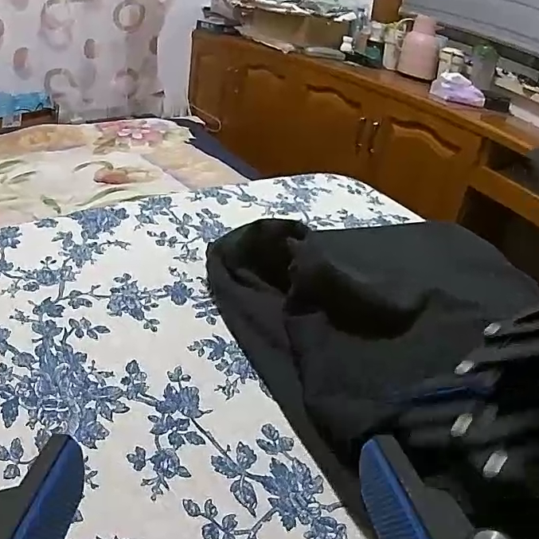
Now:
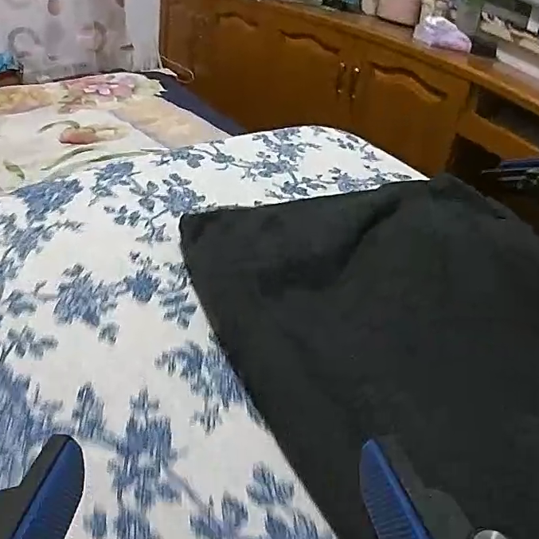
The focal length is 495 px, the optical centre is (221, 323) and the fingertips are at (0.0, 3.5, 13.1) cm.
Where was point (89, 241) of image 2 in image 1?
[135, 257]
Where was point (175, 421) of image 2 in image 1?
[202, 389]
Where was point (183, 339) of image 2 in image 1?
[211, 333]
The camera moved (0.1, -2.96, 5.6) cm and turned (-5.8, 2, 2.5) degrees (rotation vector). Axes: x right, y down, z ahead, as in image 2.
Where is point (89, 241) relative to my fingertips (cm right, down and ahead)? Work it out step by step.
Same point in image 1: (135, 257)
Lens distortion: small
Corrected for the turn = (135, 257) rotated by (5.8, -2, -2.5) degrees = (111, 209)
Parallax in y = 209 - 241 = -32 px
Pixels from centre = 209 - 323 = -114 px
Depth = (focal length * move down - pixels from centre * move ahead) / parallax = (495 * (-2.96) - (-114) * 5.6) / (-32) = (-1465.2 - (-638.4)) / (-32) = -826.8 / (-32) = 25.8 cm
Right of the camera: about -7.1 cm
Down from the camera: about -4.5 cm
From the fingertips = (right, down, depth) - fingertips = (-7.1, -4.5, 25.8) - (0.0, 3.5, 13.1) = (-7.1, -8.0, 12.7) cm
Between the fingers? no
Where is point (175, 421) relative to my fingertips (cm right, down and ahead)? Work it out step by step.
Same point in image 1: (202, 389)
Lens distortion: small
Corrected for the turn = (202, 389) rotated by (5.8, -2, -2.5) degrees = (187, 340)
Parallax in y = 340 - 421 = -81 px
Pixels from centre = 340 - 323 = 17 px
Depth = (focal length * move down - pixels from centre * move ahead) / parallax = (495 * (-2.96) - 17 * 5.6) / (-81) = (-1465.2 - 95.2) / (-81) = -1560.4 / (-81) = 19.3 cm
Right of the camera = (x - centre x) * depth / focal length = (175 - 221) * 19.3 / 495 = -1.8 cm
Down from the camera = (y - centre y) * depth / focal length = (421 - 323) * 19.3 / 495 = 3.8 cm
From the fingertips = (right, down, depth) - fingertips = (-1.8, 3.8, 19.3) - (0.0, 3.5, 13.1) = (-1.8, 0.3, 6.2) cm
Between the fingers? no
